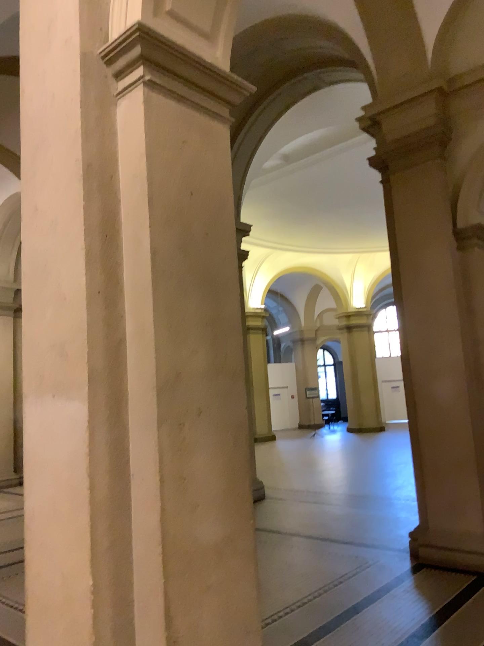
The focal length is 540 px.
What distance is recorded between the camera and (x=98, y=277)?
2.17 meters

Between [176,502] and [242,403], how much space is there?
0.53 meters

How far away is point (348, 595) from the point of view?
13.9ft

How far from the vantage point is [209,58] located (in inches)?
99.6

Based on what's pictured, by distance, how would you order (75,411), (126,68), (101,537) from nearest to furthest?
(101,537) < (75,411) < (126,68)

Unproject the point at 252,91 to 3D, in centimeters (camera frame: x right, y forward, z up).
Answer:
(6, 269, 113)

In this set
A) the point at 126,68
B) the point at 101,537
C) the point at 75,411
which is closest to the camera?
the point at 101,537

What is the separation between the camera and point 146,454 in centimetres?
215

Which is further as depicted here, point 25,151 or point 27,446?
point 25,151

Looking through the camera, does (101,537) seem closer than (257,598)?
Yes

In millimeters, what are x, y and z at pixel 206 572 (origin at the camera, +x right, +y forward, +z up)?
(-136, 2131, -1021)

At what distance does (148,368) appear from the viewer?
2.17 m

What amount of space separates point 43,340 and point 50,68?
125cm

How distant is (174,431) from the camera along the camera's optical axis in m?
2.12

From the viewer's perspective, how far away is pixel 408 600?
161 inches

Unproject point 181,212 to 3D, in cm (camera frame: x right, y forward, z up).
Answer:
(-26, 231, 45)

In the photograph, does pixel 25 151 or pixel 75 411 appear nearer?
pixel 75 411

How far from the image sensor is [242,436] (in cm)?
239

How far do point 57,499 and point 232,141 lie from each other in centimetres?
183

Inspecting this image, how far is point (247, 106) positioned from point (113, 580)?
7.31 feet

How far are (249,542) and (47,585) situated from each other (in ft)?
2.79

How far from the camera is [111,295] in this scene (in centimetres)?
217

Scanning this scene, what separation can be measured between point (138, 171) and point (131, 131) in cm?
18
